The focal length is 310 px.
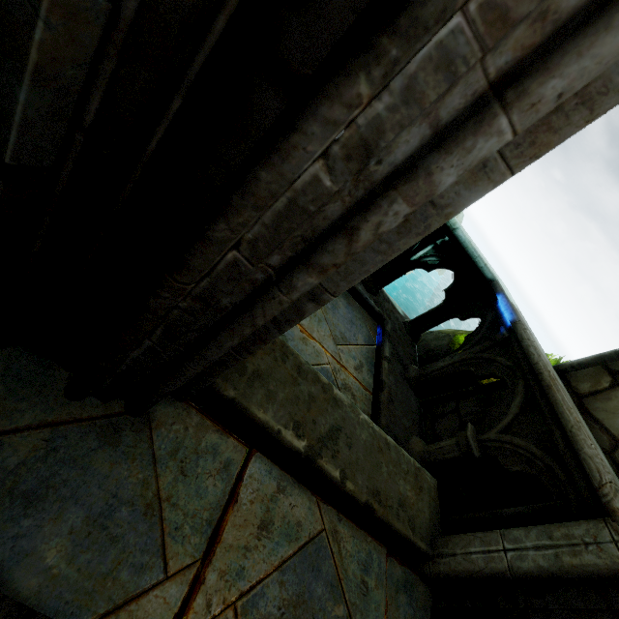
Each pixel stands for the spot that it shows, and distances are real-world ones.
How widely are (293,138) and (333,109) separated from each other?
8cm

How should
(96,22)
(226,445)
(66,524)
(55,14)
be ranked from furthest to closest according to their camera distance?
(226,445)
(66,524)
(96,22)
(55,14)

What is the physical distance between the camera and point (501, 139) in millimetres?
517

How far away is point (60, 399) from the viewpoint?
1.17m

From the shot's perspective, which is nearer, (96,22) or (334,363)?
(96,22)

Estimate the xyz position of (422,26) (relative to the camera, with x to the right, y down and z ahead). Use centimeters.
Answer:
(15, -38, 41)

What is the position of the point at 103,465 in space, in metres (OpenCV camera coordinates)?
(-0.78, 0.59, 1.16)

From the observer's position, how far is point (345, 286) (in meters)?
0.94

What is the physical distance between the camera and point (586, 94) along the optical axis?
585 mm

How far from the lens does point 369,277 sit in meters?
4.04

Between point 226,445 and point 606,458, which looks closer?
point 226,445

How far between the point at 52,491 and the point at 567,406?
2.85 metres

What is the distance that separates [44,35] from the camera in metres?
0.44

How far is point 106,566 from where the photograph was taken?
104cm

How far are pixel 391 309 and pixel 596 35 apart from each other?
13.1ft

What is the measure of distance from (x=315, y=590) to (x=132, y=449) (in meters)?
1.10

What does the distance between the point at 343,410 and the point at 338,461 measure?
14.2 inches

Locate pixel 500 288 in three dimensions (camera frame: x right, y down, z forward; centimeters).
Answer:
(212, -23, 343)

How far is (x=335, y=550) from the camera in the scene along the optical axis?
167 centimetres

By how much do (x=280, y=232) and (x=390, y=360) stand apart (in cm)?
306

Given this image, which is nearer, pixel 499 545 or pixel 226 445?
pixel 226 445

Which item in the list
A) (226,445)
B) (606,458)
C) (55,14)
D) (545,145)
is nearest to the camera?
(55,14)

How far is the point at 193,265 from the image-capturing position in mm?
701
